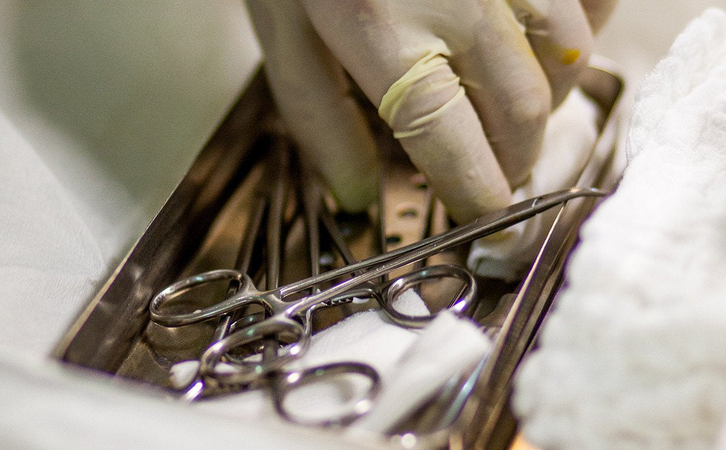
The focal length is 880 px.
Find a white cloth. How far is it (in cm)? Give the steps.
Pixel: (543, 180)
Opposite edges: (492, 276), (591, 100)
Apparent size = √((591 - 492)² + (276 - 100)²) = 202 px
Actual size ≈ 7.7 cm
Distance = focal length · actual size / apparent size = 880 · 7.7 / 202 = 33.5 cm
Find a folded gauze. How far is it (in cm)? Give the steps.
Pixel: (380, 351)
Opposite edges: (199, 406), (486, 338)
Apparent size = √((486 - 199)² + (406 - 338)²) = 295 px
Actual size ≈ 8.2 cm
Distance = focal length · actual size / apparent size = 880 · 8.2 / 295 = 24.5 cm
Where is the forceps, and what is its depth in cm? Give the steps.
Pixel: (301, 311)
Opposite edges: (156, 322), (602, 192)
Apparent size = √((602 - 156)² + (322 - 192)²) = 465 px
Actual size ≈ 14.9 cm
Distance = focal length · actual size / apparent size = 880 · 14.9 / 465 = 28.2 cm
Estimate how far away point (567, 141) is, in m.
0.349
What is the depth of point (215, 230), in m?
0.346
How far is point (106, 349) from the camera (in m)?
0.276
